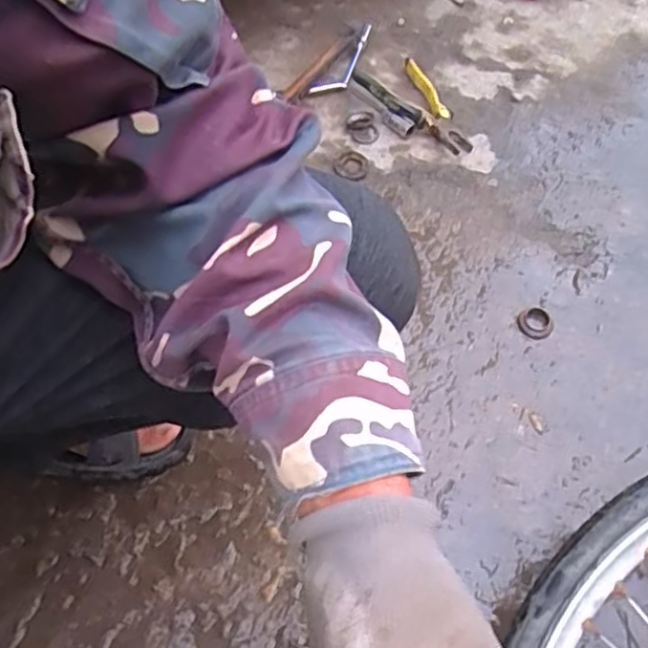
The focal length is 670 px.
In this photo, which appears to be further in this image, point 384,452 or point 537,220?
point 537,220

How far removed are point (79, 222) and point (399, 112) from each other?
634 millimetres

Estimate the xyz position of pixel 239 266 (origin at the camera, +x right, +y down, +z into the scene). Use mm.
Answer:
(-37, -26, 308)

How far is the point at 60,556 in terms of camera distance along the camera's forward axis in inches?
25.77

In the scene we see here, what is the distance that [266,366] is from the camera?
12.00 inches

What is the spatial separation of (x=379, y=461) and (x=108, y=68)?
188 mm

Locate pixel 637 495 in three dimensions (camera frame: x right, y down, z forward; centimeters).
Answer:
(26.3, 14.3, 54.2)

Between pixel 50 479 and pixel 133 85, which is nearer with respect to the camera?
pixel 133 85

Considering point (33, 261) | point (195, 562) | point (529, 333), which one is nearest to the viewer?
point (33, 261)

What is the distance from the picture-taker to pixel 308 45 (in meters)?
1.001

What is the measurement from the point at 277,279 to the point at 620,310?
591 mm

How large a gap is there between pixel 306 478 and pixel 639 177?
0.758 metres

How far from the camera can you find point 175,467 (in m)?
0.689

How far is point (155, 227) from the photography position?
328 mm

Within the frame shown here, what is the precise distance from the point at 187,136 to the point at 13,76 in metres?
0.076

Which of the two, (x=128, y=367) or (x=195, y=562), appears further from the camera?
(x=195, y=562)

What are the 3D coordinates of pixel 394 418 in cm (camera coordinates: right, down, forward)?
(3.2, 4.1, 29.6)

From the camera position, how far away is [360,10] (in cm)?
102.3

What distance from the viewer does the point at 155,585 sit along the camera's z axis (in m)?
0.640

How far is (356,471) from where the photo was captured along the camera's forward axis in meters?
0.279

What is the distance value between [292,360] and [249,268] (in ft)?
0.154

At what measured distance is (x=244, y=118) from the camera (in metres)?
0.330

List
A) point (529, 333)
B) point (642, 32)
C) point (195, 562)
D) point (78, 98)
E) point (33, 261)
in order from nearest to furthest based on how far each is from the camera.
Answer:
point (78, 98) → point (33, 261) → point (195, 562) → point (529, 333) → point (642, 32)
